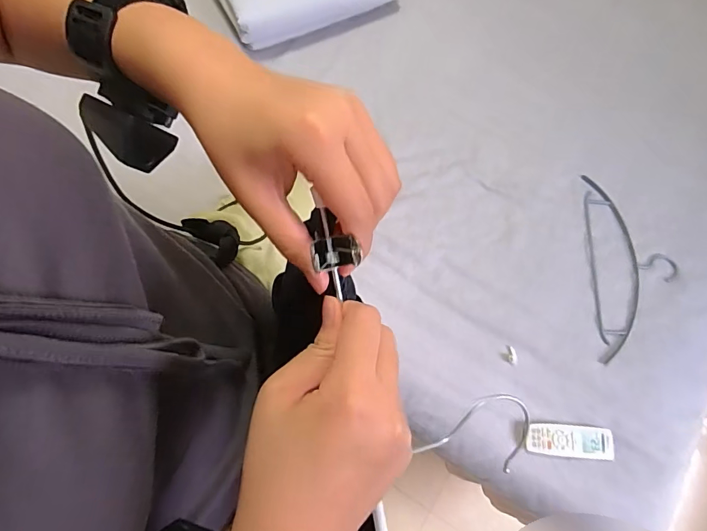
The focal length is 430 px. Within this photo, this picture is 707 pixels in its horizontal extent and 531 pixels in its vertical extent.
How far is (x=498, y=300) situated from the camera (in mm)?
831

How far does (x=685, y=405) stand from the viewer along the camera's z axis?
2.611 feet

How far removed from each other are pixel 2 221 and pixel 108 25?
0.127 m

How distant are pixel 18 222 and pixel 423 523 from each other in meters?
1.215

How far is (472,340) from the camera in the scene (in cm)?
81.4

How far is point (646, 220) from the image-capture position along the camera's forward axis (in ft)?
2.966

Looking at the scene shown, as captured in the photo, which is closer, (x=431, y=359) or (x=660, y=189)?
(x=431, y=359)

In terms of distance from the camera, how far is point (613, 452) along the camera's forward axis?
2.513 ft

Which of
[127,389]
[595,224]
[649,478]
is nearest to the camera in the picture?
[127,389]

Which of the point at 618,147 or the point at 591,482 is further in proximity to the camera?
the point at 618,147

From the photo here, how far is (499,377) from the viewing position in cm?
78.8

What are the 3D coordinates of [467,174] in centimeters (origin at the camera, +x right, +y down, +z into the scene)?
(23.9, -19.1, 91.0)

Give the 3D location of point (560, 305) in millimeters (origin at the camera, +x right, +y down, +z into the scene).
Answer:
(398, 77, 833)

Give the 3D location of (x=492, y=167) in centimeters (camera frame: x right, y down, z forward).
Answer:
(29.5, -20.8, 92.2)

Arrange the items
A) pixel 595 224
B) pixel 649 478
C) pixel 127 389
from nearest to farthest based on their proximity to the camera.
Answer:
pixel 127 389 → pixel 649 478 → pixel 595 224

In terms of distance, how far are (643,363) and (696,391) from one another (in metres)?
0.104

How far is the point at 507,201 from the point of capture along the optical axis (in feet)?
2.972

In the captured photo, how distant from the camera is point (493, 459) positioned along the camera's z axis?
76.9cm

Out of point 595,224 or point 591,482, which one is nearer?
point 591,482

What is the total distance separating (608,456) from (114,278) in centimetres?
85.7

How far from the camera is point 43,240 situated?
0.180m

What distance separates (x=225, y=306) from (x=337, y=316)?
15.5cm

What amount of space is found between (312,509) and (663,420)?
852 millimetres
